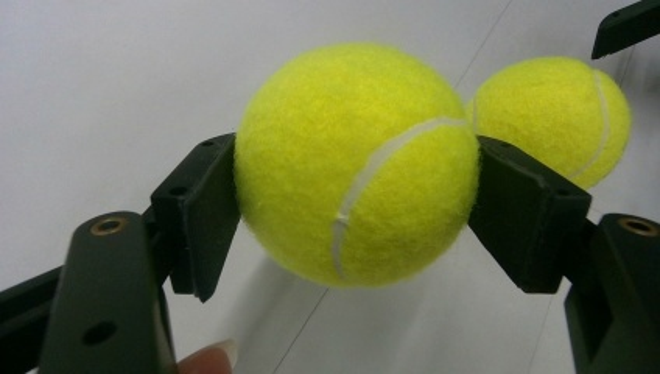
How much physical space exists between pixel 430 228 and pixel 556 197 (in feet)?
0.090

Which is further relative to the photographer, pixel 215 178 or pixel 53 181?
pixel 53 181

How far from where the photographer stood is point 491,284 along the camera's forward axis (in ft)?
0.522

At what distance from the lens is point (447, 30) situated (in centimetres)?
23.2

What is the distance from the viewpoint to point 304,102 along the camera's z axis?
8.1 cm

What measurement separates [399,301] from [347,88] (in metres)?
0.106

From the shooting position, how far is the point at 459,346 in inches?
5.72

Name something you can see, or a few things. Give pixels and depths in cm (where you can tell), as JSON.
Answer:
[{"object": "held ball", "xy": [357, 164], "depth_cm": 7.7}, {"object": "pale nail", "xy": [229, 352]}]

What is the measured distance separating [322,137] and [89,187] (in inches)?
5.21

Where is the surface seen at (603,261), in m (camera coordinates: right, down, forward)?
(0.053, 0.014, 0.064)

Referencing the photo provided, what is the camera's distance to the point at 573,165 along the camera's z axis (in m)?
0.131

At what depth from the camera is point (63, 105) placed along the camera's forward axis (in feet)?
0.557

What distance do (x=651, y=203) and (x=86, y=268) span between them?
0.263 metres

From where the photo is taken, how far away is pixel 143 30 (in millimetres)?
197

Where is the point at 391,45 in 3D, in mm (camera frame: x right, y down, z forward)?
(41, -91, 218)

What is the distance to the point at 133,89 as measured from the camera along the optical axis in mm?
179

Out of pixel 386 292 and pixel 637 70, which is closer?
pixel 386 292

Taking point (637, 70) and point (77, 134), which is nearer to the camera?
point (77, 134)
